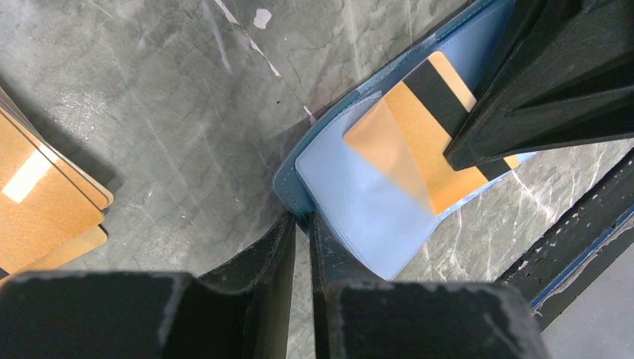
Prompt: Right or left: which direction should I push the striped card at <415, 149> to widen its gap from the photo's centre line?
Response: right

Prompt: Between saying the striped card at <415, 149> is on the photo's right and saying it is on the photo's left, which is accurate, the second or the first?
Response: the first

